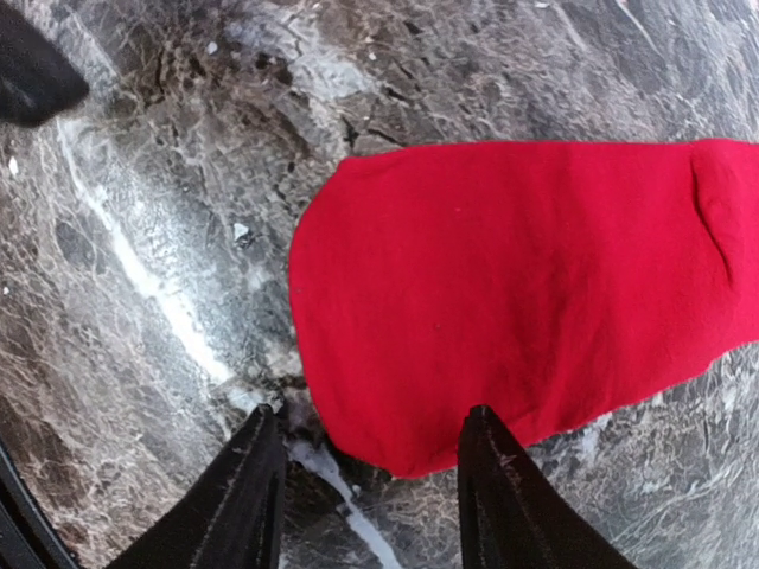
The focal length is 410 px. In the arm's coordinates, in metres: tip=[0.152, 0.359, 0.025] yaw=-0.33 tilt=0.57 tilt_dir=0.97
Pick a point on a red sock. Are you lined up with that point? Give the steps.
Red sock: pixel (549, 283)
Where the gripper would land: (365, 411)
Error right in the picture ~ 0.047 m
Error up in the picture ~ 0.030 m
Picture right, in the arm's axes = (cos(yaw), sin(yaw)) = (cos(-0.33), sin(-0.33)) = (0.946, -0.324)
Picture up, in the arm's axes = (-sin(yaw), cos(yaw)) = (0.324, 0.946)
Move = error right * picture right + error up * picture up = 0.047 * (0.946, -0.324) + 0.030 * (0.324, 0.946) = (0.054, 0.013) m
Target = tip + move = (0.152, 0.359) + (0.054, 0.013) = (0.206, 0.372) m
Length of the move = sqrt(0.054**2 + 0.013**2) = 0.056 m
Lined up (within 0.02 m)? 0.056 >= 0.02, so no
